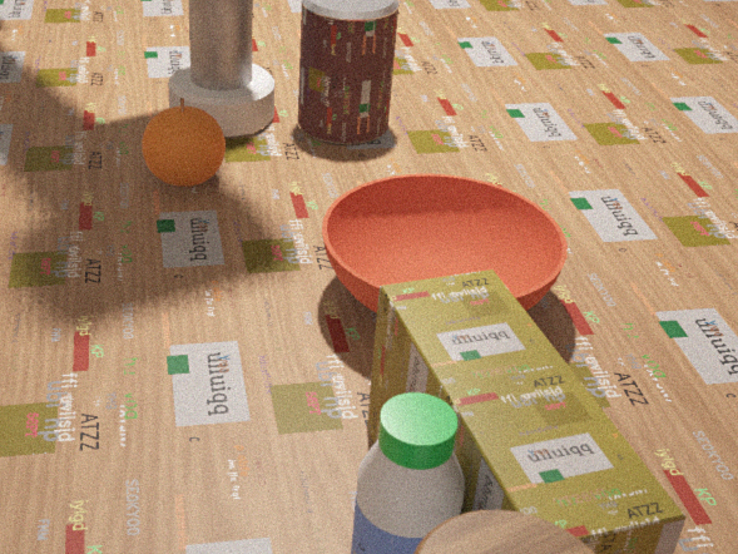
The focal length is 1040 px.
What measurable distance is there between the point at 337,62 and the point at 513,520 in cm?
51.4

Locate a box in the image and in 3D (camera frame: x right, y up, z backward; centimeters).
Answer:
(521, 420), at (6.2, -5.9, -43.1)

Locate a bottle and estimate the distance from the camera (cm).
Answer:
(404, 488), 40.7 cm

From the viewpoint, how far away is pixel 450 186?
698 mm

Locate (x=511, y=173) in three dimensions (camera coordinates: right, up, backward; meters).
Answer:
(0.109, 0.079, -0.805)

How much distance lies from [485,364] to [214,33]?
43.1 cm

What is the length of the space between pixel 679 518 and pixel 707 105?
612 mm

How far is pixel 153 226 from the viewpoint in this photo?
0.710m

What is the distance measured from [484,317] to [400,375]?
48mm

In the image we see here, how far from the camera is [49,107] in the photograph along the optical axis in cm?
85.1

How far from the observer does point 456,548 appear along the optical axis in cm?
32.0

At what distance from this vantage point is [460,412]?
432mm

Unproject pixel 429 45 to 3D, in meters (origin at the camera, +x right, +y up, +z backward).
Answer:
(0.058, 0.223, -1.008)

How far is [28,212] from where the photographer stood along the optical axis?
0.713m

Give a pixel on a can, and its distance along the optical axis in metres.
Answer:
[346,63], 0.781 metres

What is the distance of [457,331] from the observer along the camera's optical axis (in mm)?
478

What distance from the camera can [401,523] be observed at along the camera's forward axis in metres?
0.411
